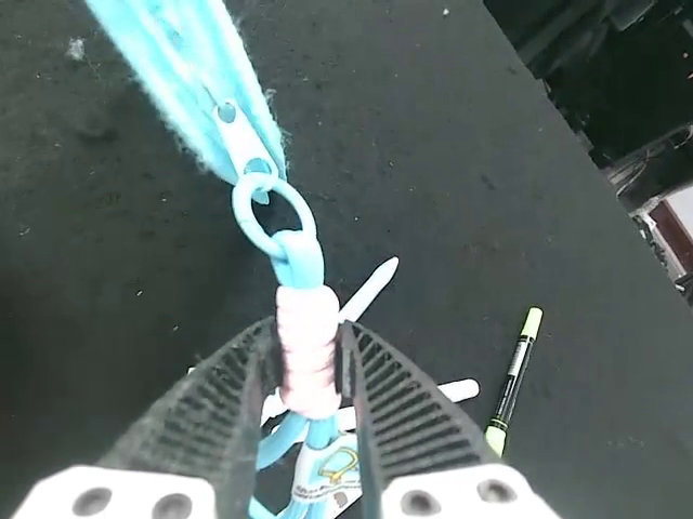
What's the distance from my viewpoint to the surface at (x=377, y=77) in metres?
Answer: 0.384
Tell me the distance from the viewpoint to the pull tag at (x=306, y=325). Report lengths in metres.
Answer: 0.129
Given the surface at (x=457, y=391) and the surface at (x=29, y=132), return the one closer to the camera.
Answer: surface at (x=29, y=132)
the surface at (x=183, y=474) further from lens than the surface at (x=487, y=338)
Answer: No.
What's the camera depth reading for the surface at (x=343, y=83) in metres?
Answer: 0.371
